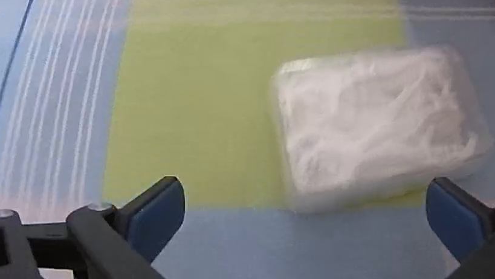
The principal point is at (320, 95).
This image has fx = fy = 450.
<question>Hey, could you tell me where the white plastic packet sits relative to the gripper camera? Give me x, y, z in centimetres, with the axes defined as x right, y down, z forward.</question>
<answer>(2.9, 2.1, 17.8)</answer>
